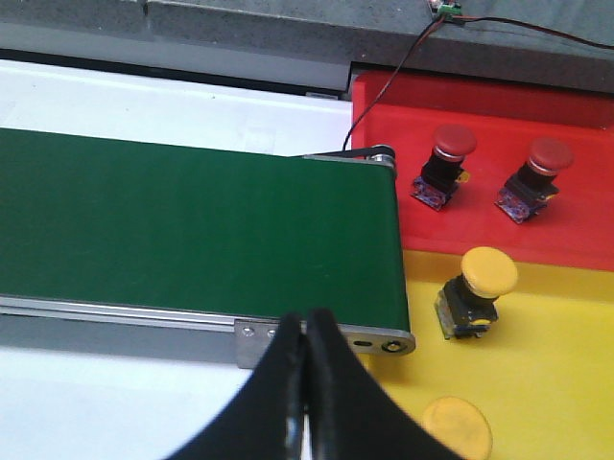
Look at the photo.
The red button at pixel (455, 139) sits 40.4 cm from the camera.
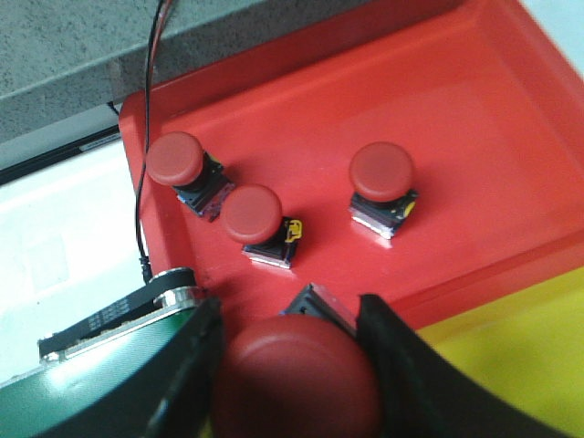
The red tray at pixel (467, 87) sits 35.6 cm from the camera.
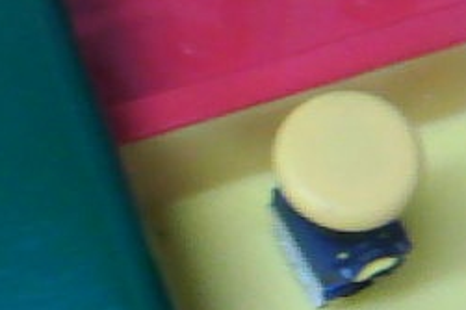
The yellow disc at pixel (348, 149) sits 22.9 cm from the camera.
